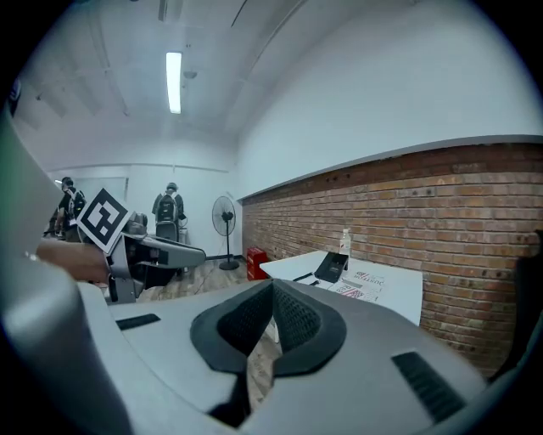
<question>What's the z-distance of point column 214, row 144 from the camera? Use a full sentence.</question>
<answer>Relative to the camera, point column 214, row 144 sits at a depth of 271.0 centimetres.</answer>
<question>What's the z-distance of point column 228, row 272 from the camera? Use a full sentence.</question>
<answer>Relative to the camera, point column 228, row 272 sits at a depth of 223.0 centimetres.</answer>
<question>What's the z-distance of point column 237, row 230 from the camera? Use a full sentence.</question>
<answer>Relative to the camera, point column 237, row 230 sits at a depth of 300.5 centimetres.</answer>
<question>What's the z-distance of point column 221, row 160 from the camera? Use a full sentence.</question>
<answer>Relative to the camera, point column 221, row 160 sits at a depth of 282.3 centimetres.</answer>
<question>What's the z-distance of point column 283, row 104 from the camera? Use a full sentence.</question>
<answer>Relative to the camera, point column 283, row 104 sits at a depth of 131.3 centimetres.</answer>
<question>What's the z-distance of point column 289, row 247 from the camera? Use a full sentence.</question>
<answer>Relative to the camera, point column 289, row 247 sits at a depth of 149.2 centimetres.</answer>
